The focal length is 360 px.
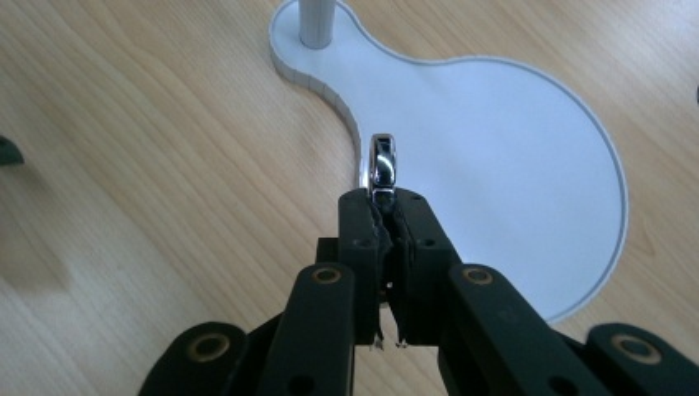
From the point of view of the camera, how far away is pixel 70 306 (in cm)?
19.0

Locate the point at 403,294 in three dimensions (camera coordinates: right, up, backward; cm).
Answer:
(1.3, -2.2, -8.3)

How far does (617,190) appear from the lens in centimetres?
22.2

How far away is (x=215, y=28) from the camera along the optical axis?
230mm

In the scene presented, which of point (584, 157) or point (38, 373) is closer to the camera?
point (38, 373)

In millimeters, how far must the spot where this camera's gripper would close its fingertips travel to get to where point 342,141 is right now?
119

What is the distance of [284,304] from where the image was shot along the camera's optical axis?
20.0 cm

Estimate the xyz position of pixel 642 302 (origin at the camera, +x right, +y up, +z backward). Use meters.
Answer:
(0.184, -0.065, -0.222)

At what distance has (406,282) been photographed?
0.081 meters

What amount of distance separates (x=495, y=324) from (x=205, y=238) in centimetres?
17.9

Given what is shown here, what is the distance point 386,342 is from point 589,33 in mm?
262

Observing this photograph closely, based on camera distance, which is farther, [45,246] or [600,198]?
[600,198]

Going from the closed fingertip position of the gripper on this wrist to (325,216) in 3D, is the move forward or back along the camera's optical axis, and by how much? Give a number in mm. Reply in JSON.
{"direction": "forward", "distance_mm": 100}

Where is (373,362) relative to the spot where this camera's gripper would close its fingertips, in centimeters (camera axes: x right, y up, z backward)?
(0.5, -8.3, -8.7)

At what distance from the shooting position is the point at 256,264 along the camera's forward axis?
203 millimetres

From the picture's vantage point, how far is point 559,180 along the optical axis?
22.0 centimetres

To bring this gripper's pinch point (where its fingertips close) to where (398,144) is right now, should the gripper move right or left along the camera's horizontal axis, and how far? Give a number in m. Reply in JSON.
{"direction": "right", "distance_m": 0.021}

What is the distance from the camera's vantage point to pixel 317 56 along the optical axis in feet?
0.721

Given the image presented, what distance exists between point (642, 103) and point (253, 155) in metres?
0.273

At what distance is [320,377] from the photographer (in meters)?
0.050

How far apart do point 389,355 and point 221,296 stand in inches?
3.92

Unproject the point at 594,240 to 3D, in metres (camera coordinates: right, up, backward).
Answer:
(0.148, -0.025, -0.214)

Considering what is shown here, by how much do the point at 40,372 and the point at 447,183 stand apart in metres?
0.240

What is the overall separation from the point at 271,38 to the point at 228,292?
0.500 ft

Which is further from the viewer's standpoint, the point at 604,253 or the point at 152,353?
the point at 604,253
